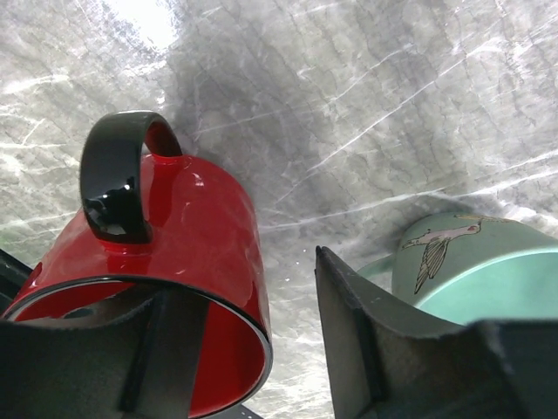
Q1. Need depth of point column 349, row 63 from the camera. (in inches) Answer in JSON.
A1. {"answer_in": 5.7}

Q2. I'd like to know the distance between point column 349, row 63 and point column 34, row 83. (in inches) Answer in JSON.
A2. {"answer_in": 5.2}

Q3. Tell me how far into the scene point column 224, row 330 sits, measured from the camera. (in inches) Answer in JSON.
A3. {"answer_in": 6.5}

